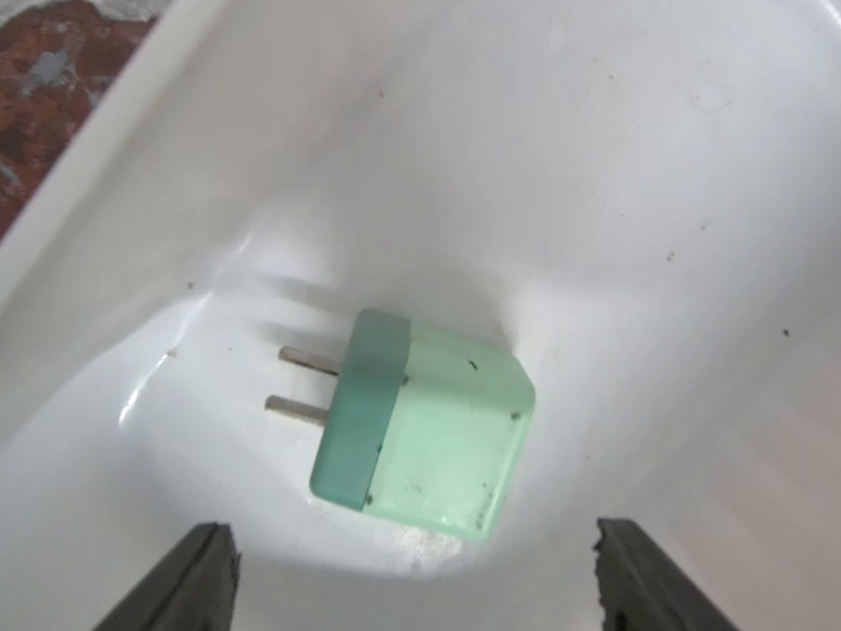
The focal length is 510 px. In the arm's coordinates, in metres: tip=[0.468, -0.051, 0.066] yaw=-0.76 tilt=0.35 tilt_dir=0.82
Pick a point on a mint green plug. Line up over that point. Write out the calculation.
Mint green plug: pixel (428, 422)
Where the gripper would land: (414, 481)
Offset right in the image ≈ 0.003 m
Offset up in the image ≈ 0.013 m
Image right, in the arm's axes = (cos(yaw), sin(yaw)) = (cos(-0.76), sin(-0.76)) = (0.725, -0.689)
Image up, in the arm's axes = (-sin(yaw), cos(yaw)) = (0.689, 0.725)
Move = offset right · image right + offset up · image up = 0.003 · (0.725, -0.689) + 0.013 · (0.689, 0.725) = (0.011, 0.007) m
New position = tip + move = (0.468, -0.051) + (0.011, 0.007) = (0.479, -0.044) m
Length of the move = √(0.011² + 0.007²) = 0.013 m
Already lined up (within 0.02 m)? 0.013 < 0.02, so yes
